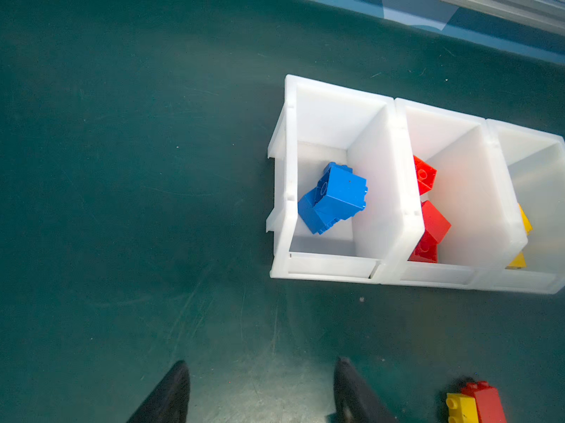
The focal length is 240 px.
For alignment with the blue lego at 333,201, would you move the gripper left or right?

Right.

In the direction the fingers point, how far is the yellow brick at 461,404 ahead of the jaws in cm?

7.7 cm.

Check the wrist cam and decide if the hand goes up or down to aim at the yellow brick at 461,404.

Down.

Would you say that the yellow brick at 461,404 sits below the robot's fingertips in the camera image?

Yes.

